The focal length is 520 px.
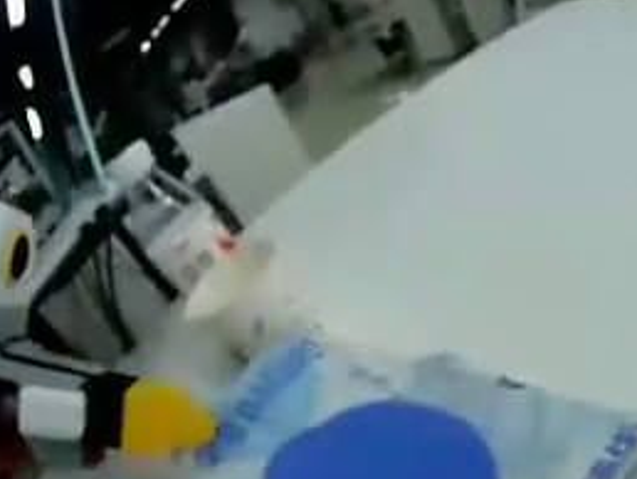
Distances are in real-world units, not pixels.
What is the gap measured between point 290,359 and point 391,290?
123mm

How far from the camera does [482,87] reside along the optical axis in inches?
24.61

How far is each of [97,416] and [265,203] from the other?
180.2cm

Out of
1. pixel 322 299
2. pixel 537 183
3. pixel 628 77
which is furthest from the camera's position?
pixel 628 77

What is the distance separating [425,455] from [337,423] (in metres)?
0.052

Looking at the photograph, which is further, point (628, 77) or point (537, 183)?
point (628, 77)

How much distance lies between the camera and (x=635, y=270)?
0.241 metres

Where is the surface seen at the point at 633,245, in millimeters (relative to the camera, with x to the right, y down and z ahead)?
(175, -1, 258)

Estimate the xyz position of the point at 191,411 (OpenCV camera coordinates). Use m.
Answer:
(-0.062, 0.073, 0.229)

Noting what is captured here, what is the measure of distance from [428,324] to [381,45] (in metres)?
4.069

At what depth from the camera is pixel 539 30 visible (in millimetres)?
753

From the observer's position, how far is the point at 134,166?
0.343m

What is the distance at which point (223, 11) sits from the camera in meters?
4.522

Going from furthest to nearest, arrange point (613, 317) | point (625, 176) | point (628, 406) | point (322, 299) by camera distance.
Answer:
point (322, 299) → point (625, 176) → point (613, 317) → point (628, 406)

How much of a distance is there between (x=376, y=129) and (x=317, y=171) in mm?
97

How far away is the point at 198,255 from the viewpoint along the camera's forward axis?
0.355 meters

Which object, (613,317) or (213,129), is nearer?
(613,317)

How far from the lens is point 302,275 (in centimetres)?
46.2

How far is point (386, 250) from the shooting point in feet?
1.342

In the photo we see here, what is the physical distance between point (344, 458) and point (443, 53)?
3.765 meters

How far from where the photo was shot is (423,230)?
15.84 inches

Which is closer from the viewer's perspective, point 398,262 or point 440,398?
point 440,398

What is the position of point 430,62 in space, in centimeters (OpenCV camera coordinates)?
(73.8, -131.9, 371.2)
